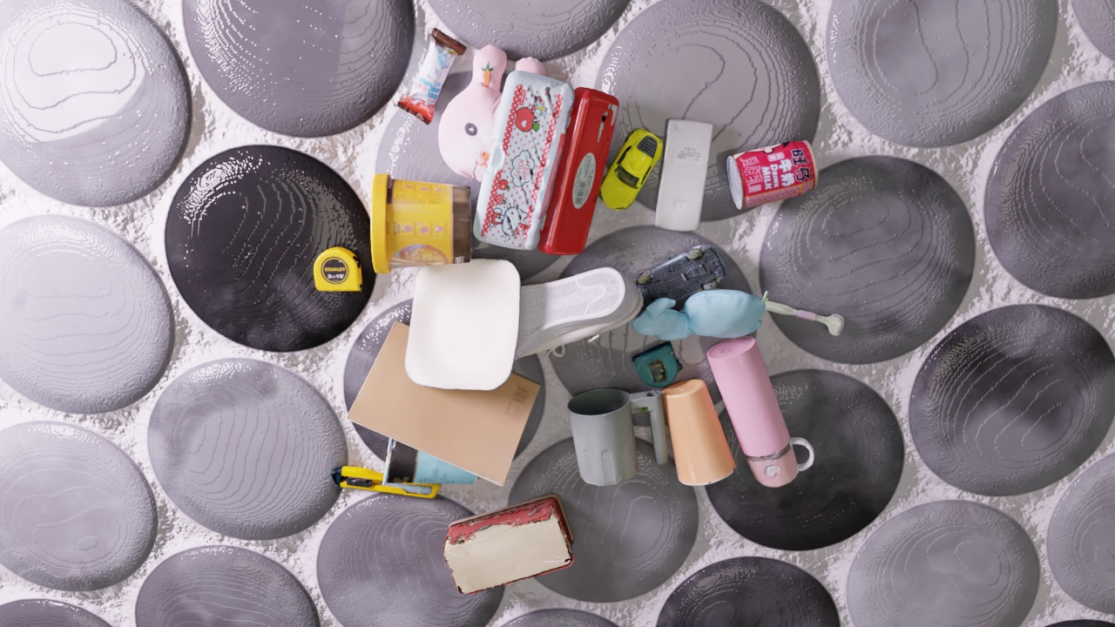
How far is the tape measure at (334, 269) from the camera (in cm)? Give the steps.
Edges: (312, 270), (361, 270)
Actual span parallel to the image plane ≈ 6.2 cm
Span in pixels = 361 - 312 = 49 px
Focal length ≈ 800 px
Distance from the camera = focal length × actual span / span in pixels = 800 × 6.2 / 49 = 101.2 cm
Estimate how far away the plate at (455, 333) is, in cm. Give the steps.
Edges: (472, 259), (472, 390)
Actual span parallel to the image plane ≈ 16.4 cm
Span in pixels = 390 - 259 = 131 px
Distance from the camera = focal length × actual span / span in pixels = 800 × 16.4 / 131 = 100.2 cm
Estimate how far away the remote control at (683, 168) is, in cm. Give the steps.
Edges: (691, 121), (676, 231)
Actual span parallel to the image plane ≈ 13.7 cm
Span in pixels = √((691 - 676)² + (231 - 121)²) = 111 px
Distance from the camera = focal length × actual span / span in pixels = 800 × 13.7 / 111 = 98.7 cm
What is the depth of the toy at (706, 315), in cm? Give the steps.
Edges: (636, 317), (765, 311)
Actual span parallel to the image plane ≈ 16.1 cm
Span in pixels = √((765 - 636)² + (317 - 311)²) = 129 px
Distance from the camera = focal length × actual span / span in pixels = 800 × 16.1 / 129 = 99.8 cm
